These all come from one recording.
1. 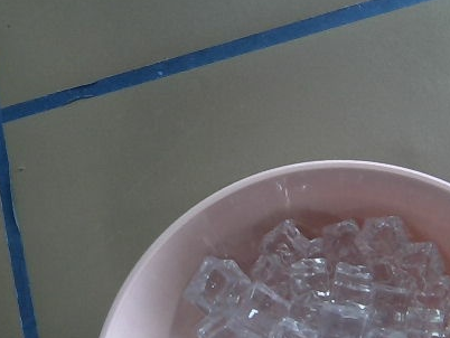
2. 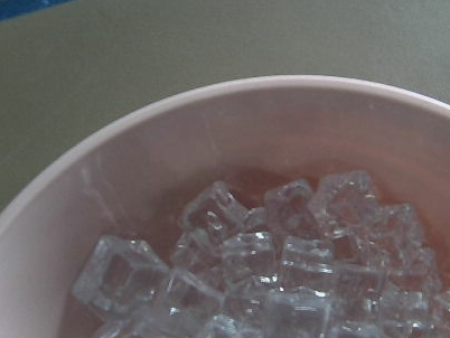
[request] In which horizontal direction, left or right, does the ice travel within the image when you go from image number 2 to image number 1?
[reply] right
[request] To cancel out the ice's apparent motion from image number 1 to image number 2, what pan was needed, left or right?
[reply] left
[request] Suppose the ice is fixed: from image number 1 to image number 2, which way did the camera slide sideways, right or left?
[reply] right
